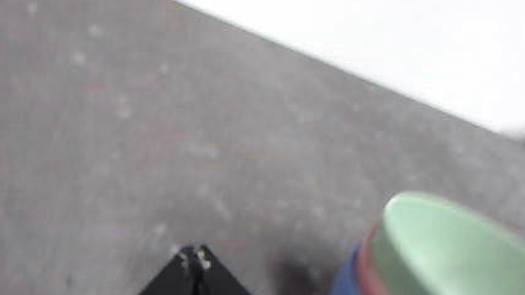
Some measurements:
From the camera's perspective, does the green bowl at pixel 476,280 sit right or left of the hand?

right

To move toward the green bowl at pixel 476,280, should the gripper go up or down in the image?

down

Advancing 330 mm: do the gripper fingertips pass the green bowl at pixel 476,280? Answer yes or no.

yes

